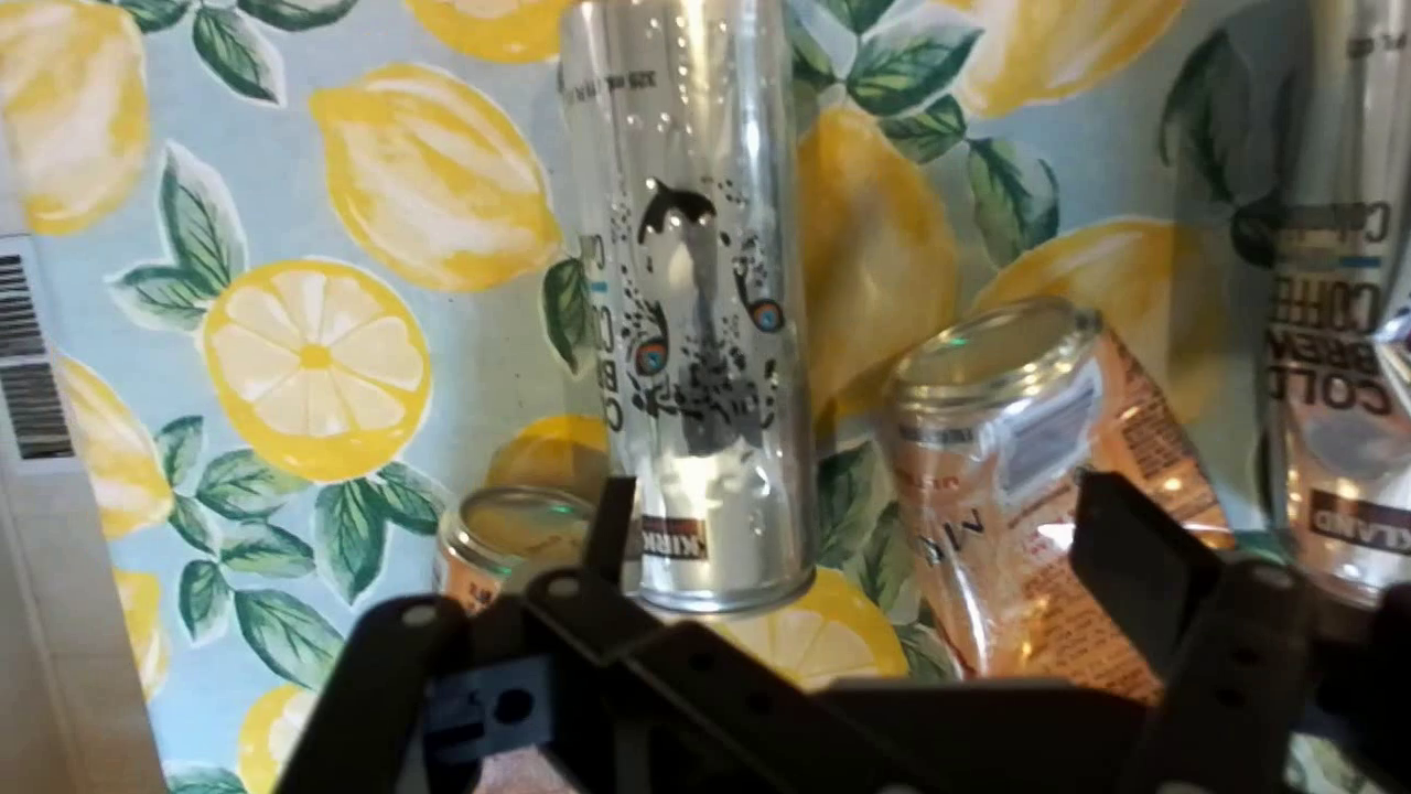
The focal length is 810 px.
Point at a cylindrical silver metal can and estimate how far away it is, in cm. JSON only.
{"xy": [674, 73], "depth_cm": 18.4}
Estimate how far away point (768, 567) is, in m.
0.210
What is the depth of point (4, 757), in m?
1.198
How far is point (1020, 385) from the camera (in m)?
0.192
